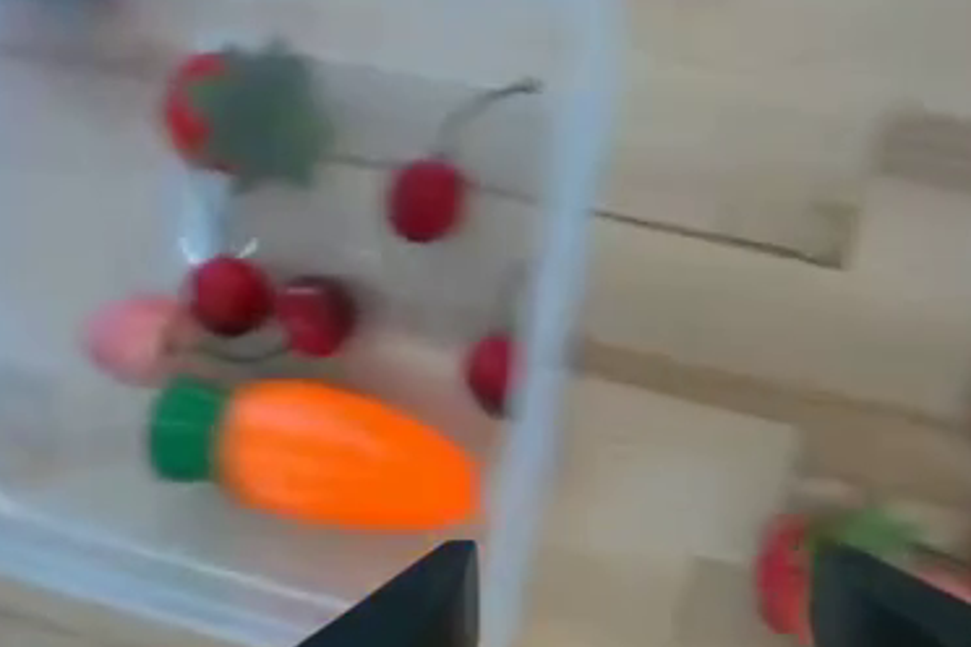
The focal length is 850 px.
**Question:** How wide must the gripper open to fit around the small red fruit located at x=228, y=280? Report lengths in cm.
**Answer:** 2.2cm.

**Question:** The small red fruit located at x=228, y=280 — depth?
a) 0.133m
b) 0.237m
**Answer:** b)

